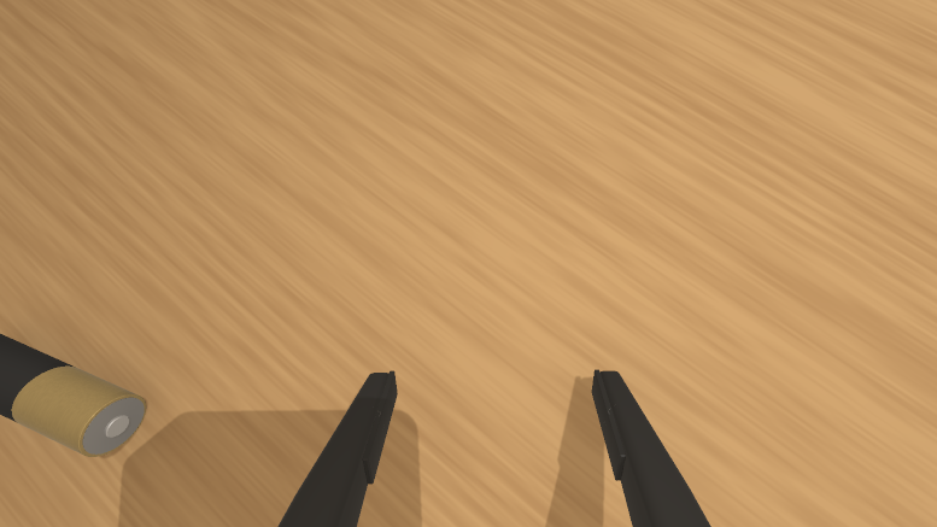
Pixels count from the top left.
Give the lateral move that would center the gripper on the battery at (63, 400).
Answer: Should be 139 mm left.
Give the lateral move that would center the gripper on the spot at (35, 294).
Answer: Should be 181 mm left.
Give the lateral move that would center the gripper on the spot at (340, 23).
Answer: Should be 65 mm left.
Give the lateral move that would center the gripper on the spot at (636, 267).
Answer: Should be 50 mm right.
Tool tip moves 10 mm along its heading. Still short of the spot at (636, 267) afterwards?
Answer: Yes
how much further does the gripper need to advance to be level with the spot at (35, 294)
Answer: 48 mm from the fingertips.
